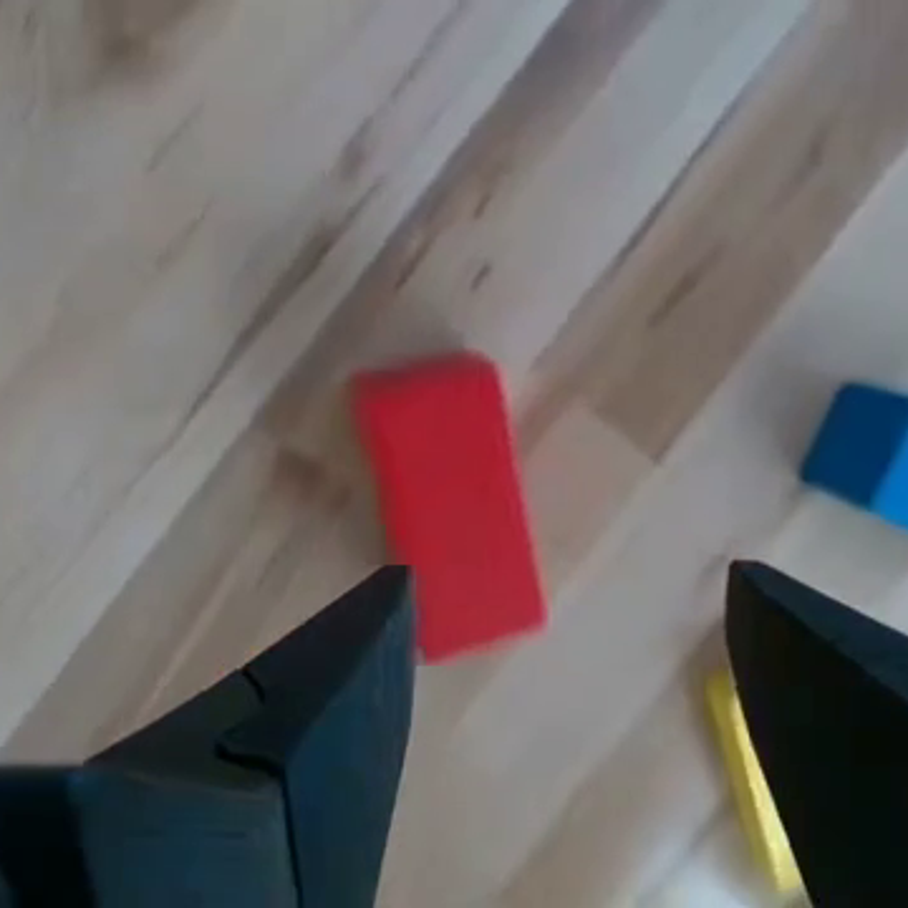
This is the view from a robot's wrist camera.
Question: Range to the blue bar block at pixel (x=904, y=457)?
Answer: Roughly 0.194 m.

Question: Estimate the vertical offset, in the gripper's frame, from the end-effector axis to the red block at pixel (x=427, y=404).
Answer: Up 0.009 m.

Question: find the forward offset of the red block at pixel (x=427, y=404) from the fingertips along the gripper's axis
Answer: Roughly 0.059 m.

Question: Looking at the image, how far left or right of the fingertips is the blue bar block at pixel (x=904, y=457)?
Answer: Right 0.084 m.

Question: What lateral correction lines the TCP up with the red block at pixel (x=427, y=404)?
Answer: Left 0.026 m.

